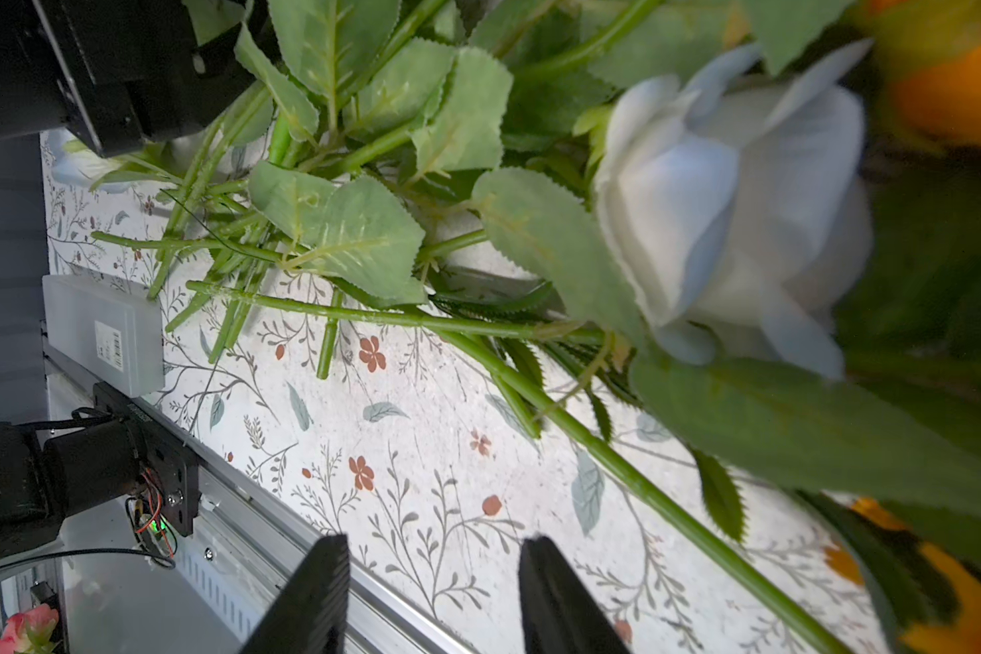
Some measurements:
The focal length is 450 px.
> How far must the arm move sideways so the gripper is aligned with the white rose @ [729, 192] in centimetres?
right: 5.0
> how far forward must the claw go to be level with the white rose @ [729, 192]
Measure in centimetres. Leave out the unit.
1.6
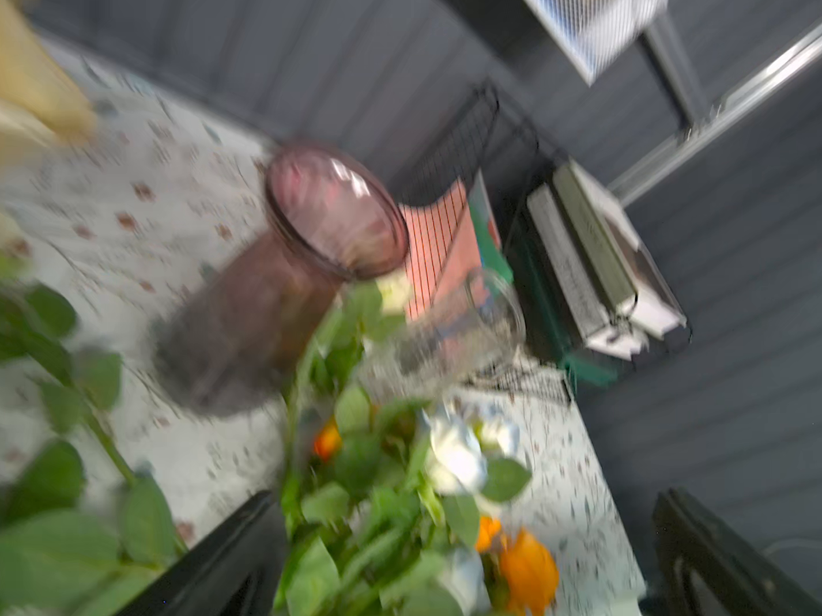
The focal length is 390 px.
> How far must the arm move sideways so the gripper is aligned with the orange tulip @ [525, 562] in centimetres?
right: 6.3
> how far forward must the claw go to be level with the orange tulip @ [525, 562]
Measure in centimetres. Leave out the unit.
17.7
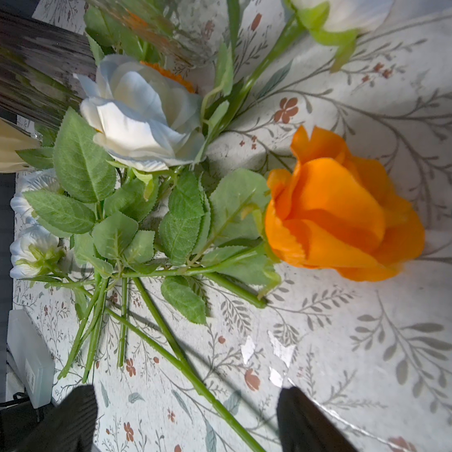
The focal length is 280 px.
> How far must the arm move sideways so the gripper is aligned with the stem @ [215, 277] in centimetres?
right: 1.8
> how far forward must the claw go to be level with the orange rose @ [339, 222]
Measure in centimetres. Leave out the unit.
3.6
